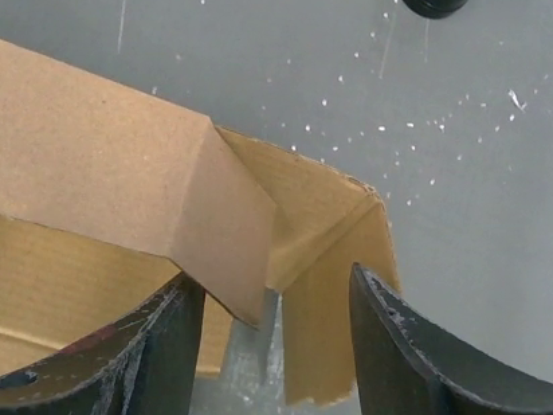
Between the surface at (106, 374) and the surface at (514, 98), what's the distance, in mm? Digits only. 264
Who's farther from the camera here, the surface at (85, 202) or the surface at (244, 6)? surface at (244, 6)
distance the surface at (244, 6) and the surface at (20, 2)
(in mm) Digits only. 95
